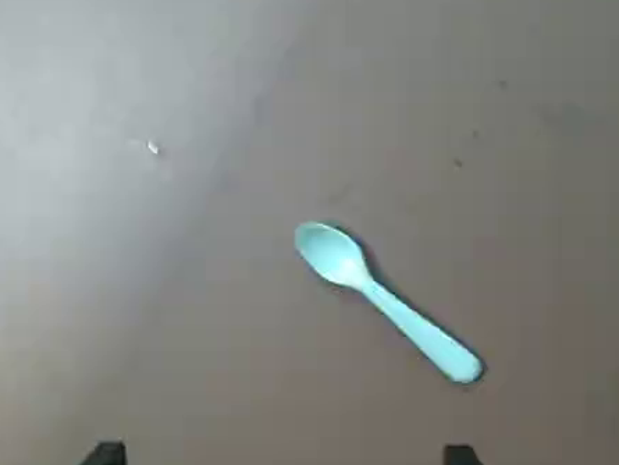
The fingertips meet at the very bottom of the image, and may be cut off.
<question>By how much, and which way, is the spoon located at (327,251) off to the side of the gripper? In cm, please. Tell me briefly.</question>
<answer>Around 1.4 centimetres to the right.</answer>
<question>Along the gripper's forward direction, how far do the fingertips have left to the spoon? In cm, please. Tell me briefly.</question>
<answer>Something like 23.7 centimetres.</answer>
